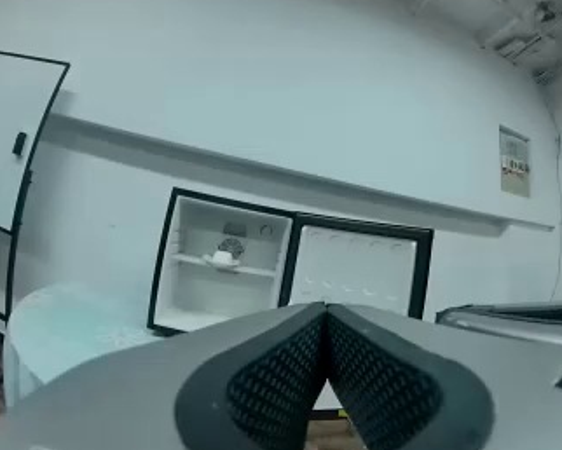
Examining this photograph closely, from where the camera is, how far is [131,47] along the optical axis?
4.073ft

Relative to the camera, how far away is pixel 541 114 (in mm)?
1636

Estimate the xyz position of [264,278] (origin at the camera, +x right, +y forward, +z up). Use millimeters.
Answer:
(-68, 1080, -213)

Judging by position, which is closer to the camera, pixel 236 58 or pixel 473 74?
pixel 236 58

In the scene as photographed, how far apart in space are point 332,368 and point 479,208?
6.389ft

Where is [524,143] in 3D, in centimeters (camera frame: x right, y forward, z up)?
(207.3, 159.3, 61.5)

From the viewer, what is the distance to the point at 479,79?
1529mm

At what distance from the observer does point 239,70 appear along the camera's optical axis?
1.319m

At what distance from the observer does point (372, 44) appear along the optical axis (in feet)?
4.636

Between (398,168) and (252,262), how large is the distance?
3.314 ft

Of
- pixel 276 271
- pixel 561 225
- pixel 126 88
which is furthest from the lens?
pixel 561 225

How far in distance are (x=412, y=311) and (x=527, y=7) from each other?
240.8 centimetres

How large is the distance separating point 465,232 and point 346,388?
1.941 meters

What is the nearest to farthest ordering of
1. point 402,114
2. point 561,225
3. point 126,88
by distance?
point 126,88
point 402,114
point 561,225

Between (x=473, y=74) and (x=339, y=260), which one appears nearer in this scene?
(x=339, y=260)

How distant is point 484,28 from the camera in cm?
141.7

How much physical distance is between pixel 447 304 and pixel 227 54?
210.2 cm

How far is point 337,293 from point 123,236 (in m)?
1.205

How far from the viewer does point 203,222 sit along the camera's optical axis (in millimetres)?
1050

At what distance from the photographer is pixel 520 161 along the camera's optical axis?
1.585 metres

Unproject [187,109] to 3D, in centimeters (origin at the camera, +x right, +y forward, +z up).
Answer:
(-51.1, 129.2, 58.9)

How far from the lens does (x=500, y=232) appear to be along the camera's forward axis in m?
1.614

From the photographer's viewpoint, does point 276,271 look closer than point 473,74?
Yes
